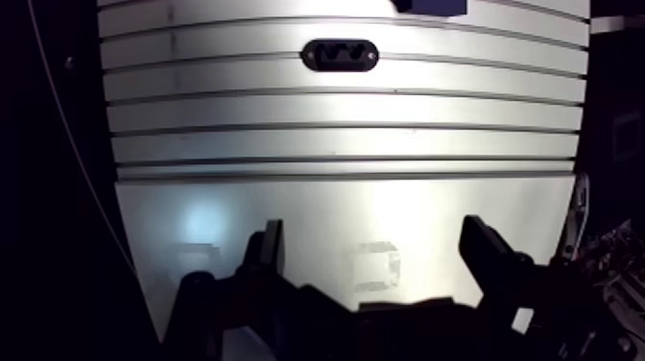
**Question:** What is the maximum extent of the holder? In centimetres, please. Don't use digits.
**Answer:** eleven centimetres

